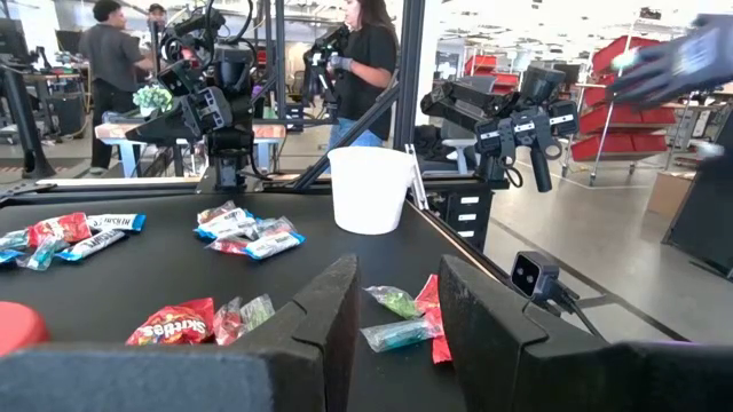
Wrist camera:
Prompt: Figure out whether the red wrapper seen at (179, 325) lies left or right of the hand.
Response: left

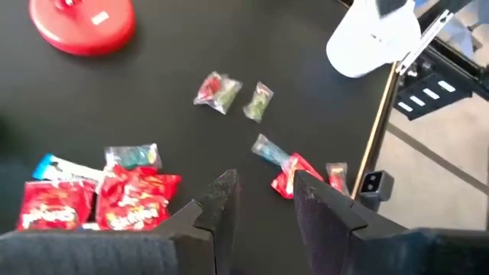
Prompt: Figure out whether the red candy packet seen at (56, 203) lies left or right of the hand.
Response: left

